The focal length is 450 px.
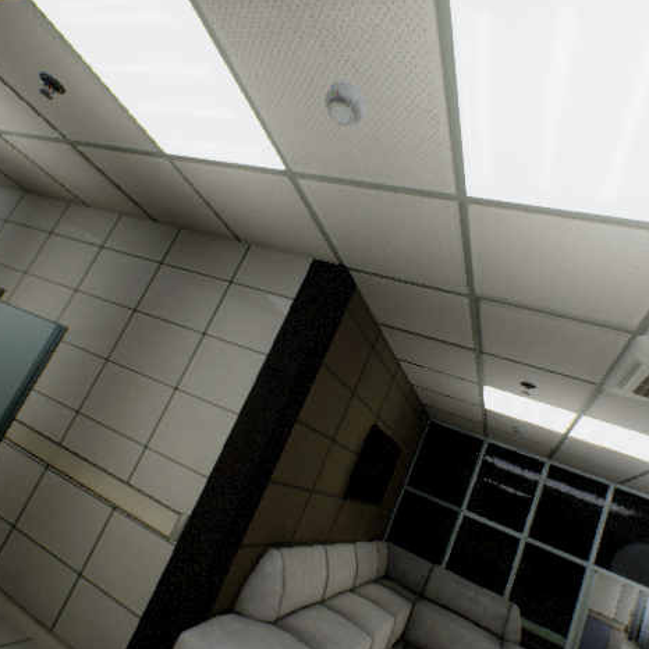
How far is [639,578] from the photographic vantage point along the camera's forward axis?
18.8 feet

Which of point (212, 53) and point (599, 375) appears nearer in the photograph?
point (212, 53)

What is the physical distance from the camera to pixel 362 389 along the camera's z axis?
4.50m

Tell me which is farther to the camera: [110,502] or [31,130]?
[31,130]

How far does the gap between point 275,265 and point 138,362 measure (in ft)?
4.59

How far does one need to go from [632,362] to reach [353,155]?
219 cm

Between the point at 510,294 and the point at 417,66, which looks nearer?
the point at 417,66

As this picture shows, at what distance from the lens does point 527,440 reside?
6177mm

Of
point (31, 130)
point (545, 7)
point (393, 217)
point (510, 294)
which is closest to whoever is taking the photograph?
point (545, 7)

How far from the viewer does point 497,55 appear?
1483 millimetres

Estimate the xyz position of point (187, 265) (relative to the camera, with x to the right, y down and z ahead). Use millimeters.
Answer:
(-1197, -497, 4069)

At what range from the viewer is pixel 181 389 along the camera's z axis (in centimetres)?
352

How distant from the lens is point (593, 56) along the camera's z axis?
1.35 m

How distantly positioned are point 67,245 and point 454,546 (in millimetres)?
6650

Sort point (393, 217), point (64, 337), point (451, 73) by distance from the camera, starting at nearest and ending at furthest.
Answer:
point (451, 73) < point (393, 217) < point (64, 337)

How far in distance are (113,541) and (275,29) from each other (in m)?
3.28

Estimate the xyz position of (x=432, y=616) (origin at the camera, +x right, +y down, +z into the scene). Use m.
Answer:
(1.47, 3.99, 5.66)

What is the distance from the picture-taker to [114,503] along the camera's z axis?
3.24 metres

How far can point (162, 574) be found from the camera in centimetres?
291

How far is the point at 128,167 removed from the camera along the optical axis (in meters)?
3.54

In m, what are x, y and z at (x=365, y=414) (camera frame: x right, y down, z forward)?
(0.46, 1.00, 4.77)

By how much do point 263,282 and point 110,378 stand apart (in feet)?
5.03

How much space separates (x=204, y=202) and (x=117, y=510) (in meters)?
2.38
